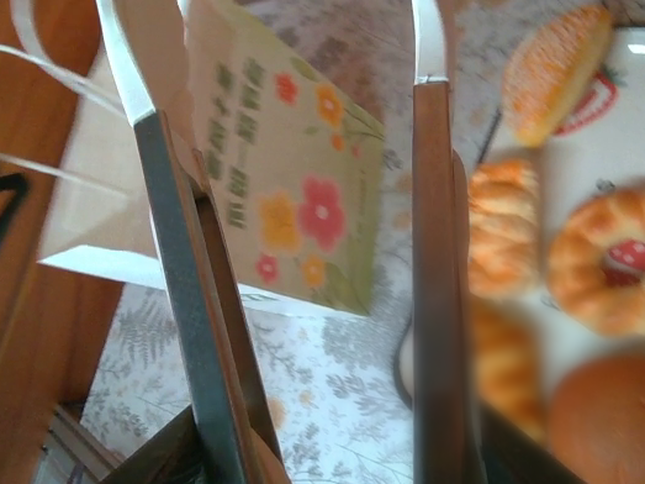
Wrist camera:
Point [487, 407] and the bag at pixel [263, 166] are 306 mm apart.
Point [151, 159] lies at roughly 94 mm from the camera.
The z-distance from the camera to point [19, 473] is 767 mm.
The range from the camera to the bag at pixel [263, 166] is 370 mm.
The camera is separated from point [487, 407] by 87 mm.
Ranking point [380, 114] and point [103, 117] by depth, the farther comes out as point [380, 114].
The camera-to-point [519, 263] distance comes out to 352 mm.
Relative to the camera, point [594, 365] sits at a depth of 310 mm.
